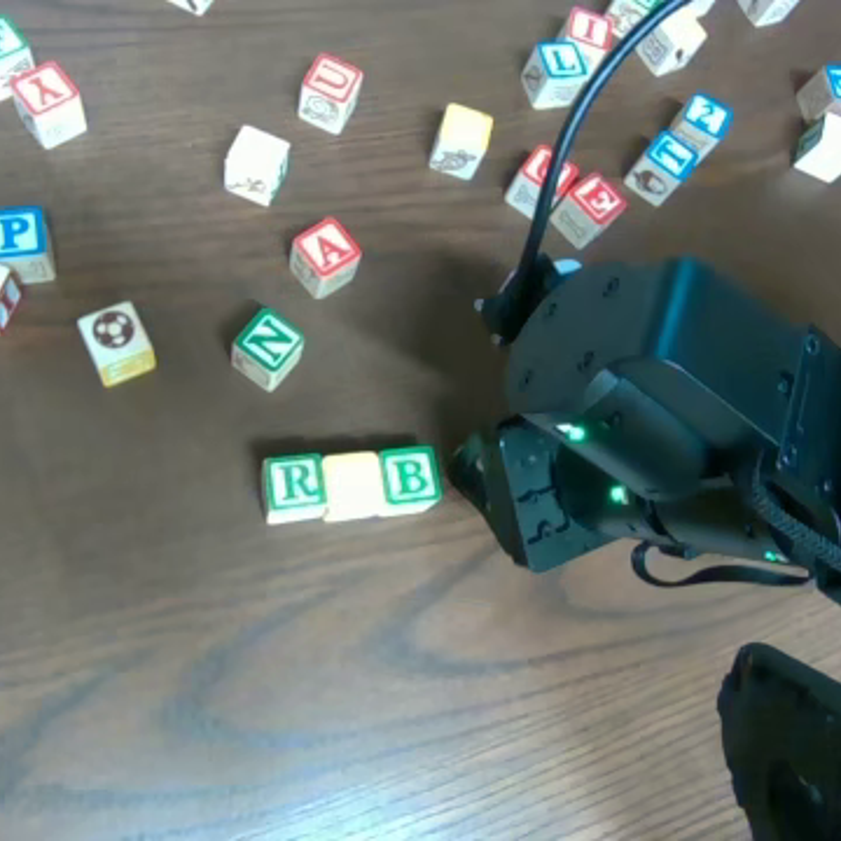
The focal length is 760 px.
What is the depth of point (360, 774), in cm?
38.3
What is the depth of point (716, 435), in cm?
21.6
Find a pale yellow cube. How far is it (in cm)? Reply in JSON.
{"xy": [353, 470], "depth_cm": 38.6}
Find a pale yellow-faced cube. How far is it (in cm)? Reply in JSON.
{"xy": [463, 138], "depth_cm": 47.6}
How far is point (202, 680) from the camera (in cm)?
38.4
